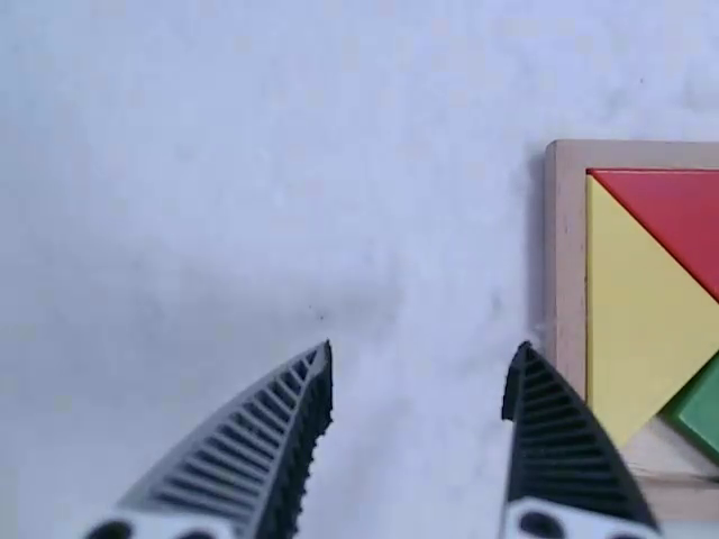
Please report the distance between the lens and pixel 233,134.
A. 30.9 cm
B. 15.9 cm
B
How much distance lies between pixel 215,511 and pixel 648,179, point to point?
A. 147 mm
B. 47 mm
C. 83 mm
A
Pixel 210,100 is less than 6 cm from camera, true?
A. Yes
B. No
B
